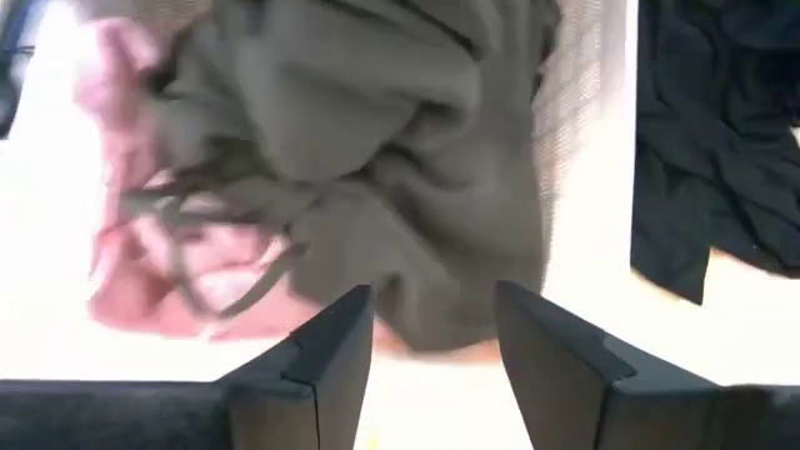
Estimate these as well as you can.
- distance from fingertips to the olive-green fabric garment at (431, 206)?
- 16.0 cm.
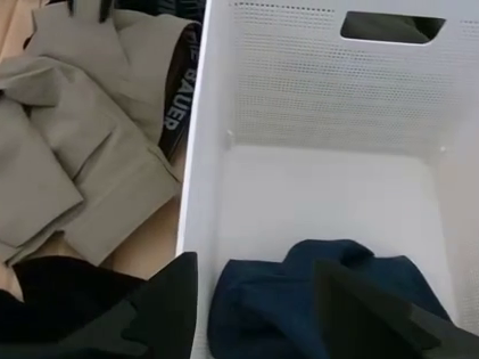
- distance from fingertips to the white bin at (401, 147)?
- 38.7 cm.
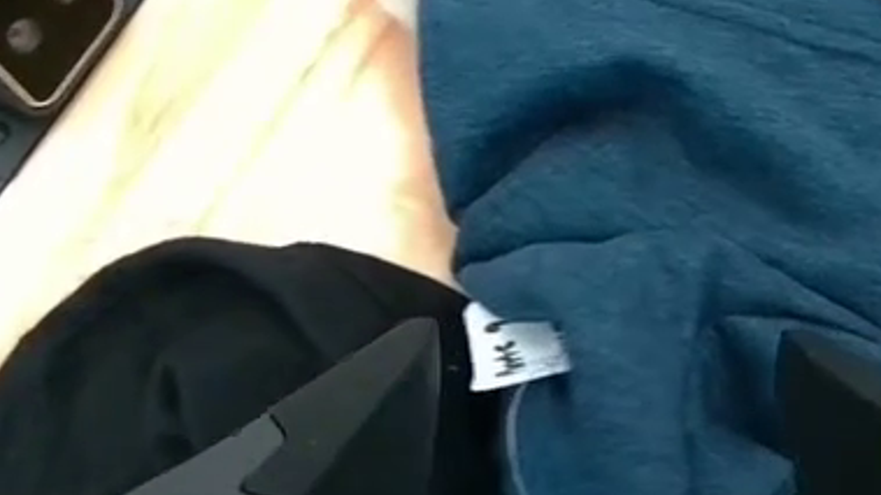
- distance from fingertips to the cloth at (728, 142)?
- 8.3 cm.
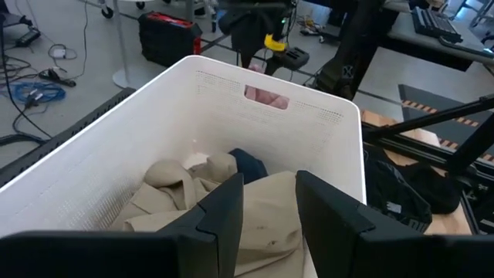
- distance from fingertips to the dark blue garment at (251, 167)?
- 34.2 cm.
